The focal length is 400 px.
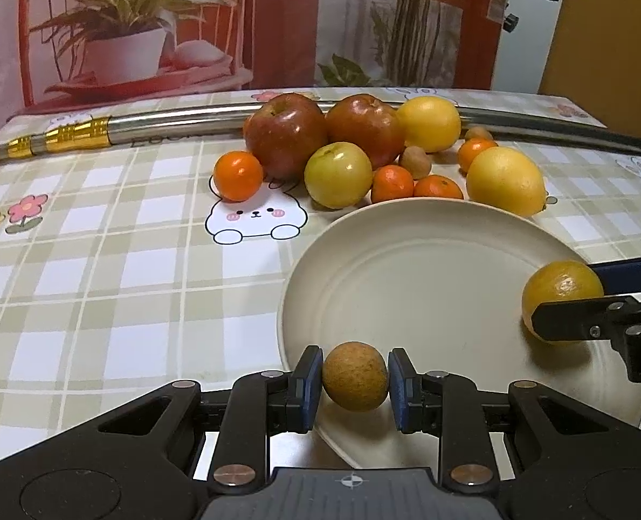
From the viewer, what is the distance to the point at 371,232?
0.240m

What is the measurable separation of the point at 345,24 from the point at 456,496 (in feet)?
2.361

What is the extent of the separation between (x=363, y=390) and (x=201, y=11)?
0.638 metres

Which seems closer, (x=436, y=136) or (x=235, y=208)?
(x=235, y=208)

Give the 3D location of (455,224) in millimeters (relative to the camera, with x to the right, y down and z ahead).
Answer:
(88, -24, 253)

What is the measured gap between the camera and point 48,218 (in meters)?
0.268

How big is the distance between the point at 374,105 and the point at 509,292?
17.7 cm

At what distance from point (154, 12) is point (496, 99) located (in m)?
0.547

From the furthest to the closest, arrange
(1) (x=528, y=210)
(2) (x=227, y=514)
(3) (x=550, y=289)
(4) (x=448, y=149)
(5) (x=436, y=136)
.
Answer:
(4) (x=448, y=149), (5) (x=436, y=136), (1) (x=528, y=210), (3) (x=550, y=289), (2) (x=227, y=514)

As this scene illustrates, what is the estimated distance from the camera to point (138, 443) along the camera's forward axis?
0.066m

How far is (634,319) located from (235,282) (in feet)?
0.660

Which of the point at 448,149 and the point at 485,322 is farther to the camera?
the point at 448,149

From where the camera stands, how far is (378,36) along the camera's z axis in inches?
25.25

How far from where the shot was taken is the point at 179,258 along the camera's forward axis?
9.56 inches

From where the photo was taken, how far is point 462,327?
20.7 centimetres

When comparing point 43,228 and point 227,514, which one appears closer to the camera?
point 227,514

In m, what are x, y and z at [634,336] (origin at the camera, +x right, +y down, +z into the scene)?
(0.104, 0.026, 0.102)

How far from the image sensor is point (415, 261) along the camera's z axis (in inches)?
9.41

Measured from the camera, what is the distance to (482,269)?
236 millimetres

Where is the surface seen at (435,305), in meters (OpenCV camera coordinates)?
(0.064, 0.025, 0.216)

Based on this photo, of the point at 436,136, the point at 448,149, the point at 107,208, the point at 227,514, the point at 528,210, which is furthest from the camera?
the point at 448,149

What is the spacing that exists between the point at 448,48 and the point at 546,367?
68.8cm

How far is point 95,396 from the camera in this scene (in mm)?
169
